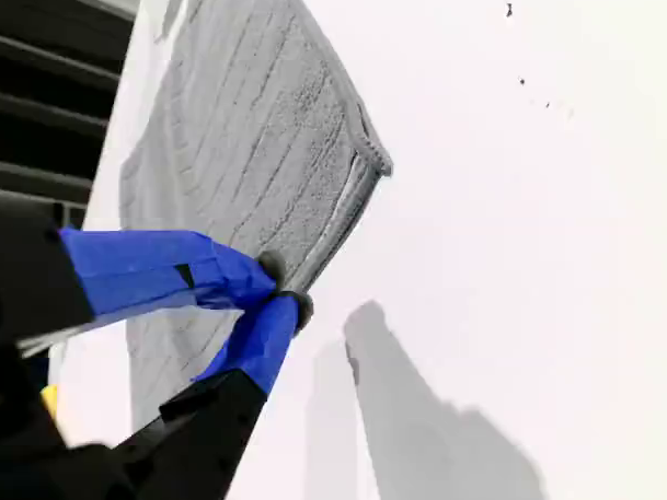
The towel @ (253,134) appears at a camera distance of 23.3 cm.
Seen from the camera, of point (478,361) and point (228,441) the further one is point (478,361).
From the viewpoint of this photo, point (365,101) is 16.3 cm away.
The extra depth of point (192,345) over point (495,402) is 14.7 cm.
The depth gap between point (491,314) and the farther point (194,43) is 23.1 cm.
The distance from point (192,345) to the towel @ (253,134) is 11.2 cm.
